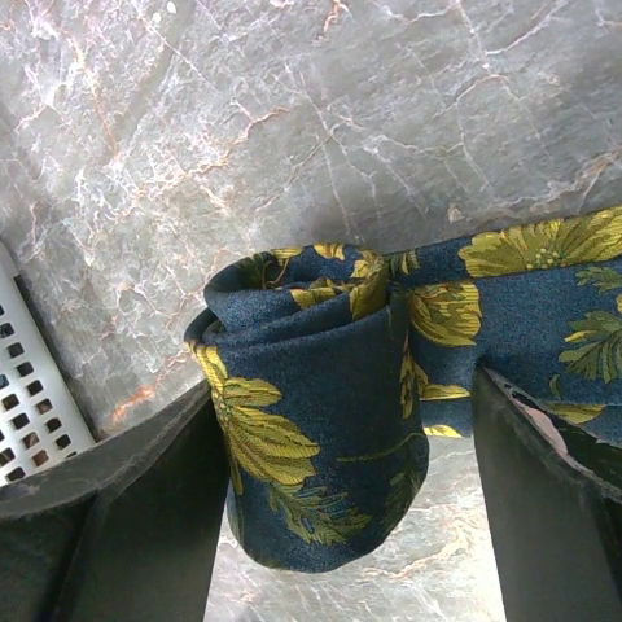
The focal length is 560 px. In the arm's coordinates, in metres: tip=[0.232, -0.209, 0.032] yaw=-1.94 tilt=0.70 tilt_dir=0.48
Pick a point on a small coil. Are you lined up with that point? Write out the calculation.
Small coil: pixel (322, 426)
Where the gripper would land if lowered vertically: (353, 382)
Error right in the picture ≈ 0.014 m, ignoring height (the point only appears left of the landing spot because of the viewpoint)
Error up in the picture ≈ 0.012 m, ignoring height (the point only appears below the landing spot because of the viewpoint)
Picture right, in the arm's axes = (cos(yaw), sin(yaw)) = (cos(-1.94), sin(-1.94)) = (-0.361, -0.933)
Picture up, in the arm's axes = (-sin(yaw), cos(yaw)) = (0.933, -0.361)
Move = error right × picture right + error up × picture up = 0.014 × (-0.361, -0.933) + 0.012 × (0.933, -0.361) = (0.006, -0.017) m
New position = tip + move = (0.232, -0.209) + (0.006, -0.017) = (0.238, -0.226) m
Distance to move = √(0.006² + (-0.017)²) = 0.018 m
Lined up (within 0.02 m)? 0.018 < 0.02, so yes
